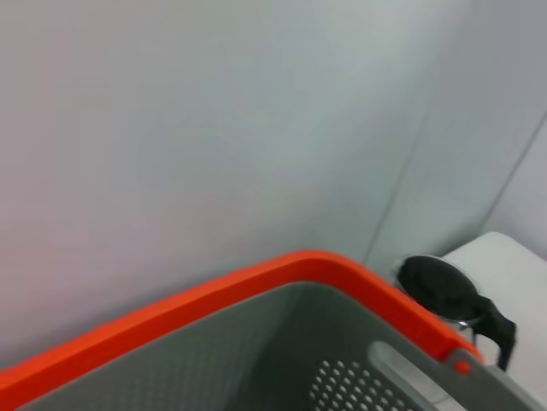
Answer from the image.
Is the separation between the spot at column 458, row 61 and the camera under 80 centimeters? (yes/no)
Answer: Yes.
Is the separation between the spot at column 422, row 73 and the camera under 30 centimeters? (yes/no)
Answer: No.
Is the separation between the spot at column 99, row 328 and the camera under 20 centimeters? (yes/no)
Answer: No.
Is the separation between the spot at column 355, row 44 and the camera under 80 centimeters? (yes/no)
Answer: Yes.
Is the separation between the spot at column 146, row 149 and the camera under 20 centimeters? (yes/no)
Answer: No.
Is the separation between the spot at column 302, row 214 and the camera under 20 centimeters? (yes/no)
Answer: No.
